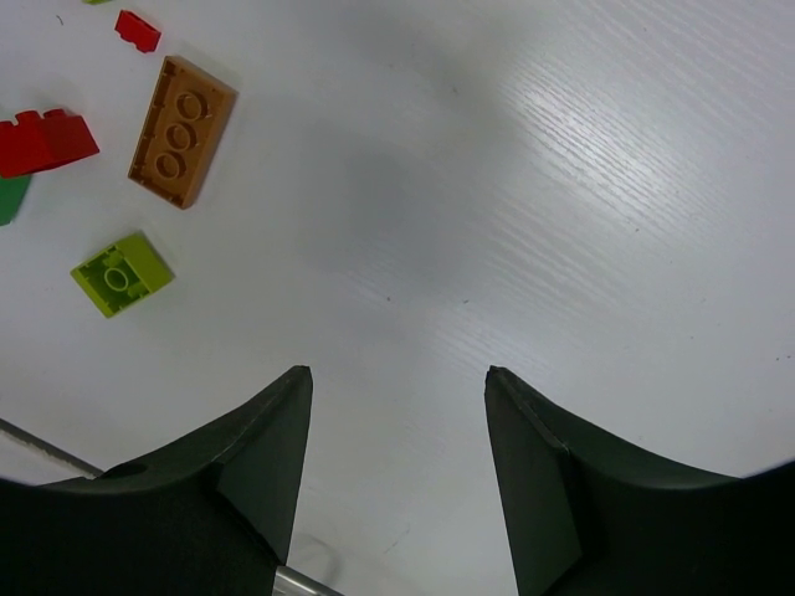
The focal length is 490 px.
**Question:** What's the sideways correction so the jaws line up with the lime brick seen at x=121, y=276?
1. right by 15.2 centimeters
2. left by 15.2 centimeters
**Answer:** 2

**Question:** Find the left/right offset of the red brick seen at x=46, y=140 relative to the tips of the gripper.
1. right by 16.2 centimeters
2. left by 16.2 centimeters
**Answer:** 2

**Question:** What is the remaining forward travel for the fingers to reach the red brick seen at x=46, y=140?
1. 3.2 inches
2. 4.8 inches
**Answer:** 2

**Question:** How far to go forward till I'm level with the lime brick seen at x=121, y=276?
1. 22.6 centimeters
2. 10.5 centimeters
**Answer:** 2

